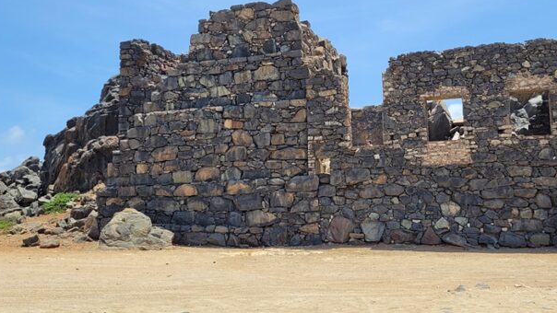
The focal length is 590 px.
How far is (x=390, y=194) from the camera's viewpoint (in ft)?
40.4

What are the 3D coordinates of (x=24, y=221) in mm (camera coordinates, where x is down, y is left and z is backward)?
(1936, 7565, -17679)

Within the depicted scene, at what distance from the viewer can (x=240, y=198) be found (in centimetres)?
1287

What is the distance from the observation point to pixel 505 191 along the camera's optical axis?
1174cm

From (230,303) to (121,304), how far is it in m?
1.16

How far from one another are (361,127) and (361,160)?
679 cm

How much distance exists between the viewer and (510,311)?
5.29 m

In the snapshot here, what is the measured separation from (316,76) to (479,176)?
4019 millimetres

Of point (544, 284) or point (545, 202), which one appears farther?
point (545, 202)

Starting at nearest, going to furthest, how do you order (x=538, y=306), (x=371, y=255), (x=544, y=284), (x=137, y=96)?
(x=538, y=306)
(x=544, y=284)
(x=371, y=255)
(x=137, y=96)

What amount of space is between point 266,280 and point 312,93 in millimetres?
5844

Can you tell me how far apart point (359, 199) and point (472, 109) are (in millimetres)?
3410

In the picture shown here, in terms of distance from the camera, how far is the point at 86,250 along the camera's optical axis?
1178 cm

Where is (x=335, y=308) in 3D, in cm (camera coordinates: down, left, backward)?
(151, -56, -580)

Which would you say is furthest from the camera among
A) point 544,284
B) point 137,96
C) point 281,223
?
point 137,96

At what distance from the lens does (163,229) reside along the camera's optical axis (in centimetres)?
1264

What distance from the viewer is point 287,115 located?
12.9 m

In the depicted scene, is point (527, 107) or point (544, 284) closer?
point (544, 284)

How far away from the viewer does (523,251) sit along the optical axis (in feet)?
35.9

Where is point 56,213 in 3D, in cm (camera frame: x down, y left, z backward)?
(176, 687, -1837)

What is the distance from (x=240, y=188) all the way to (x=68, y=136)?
1244 cm

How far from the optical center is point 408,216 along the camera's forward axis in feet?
39.9

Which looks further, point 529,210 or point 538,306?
point 529,210
